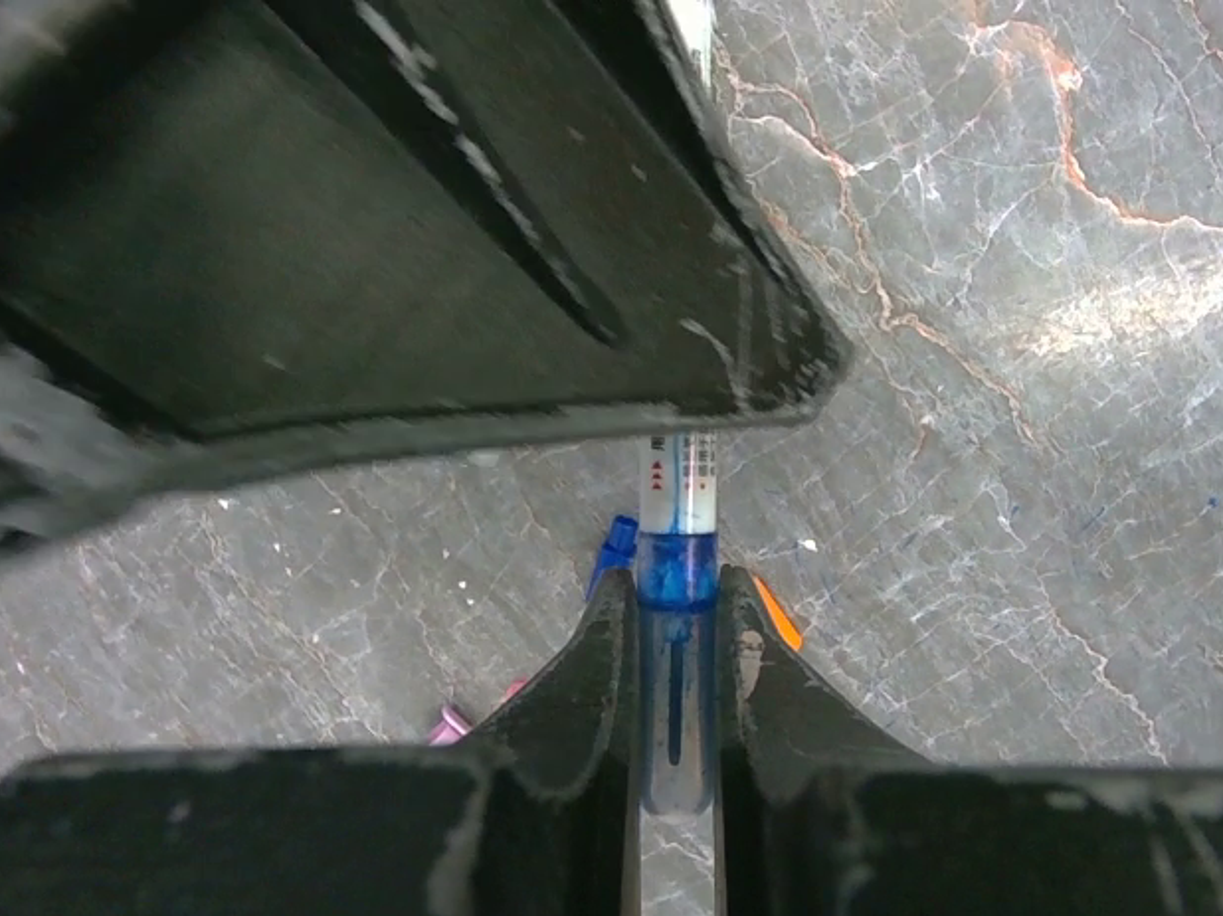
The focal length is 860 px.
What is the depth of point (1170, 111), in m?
0.24
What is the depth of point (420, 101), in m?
0.07
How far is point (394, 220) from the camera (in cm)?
7.6
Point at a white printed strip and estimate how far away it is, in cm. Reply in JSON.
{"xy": [677, 459], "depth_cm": 12.3}
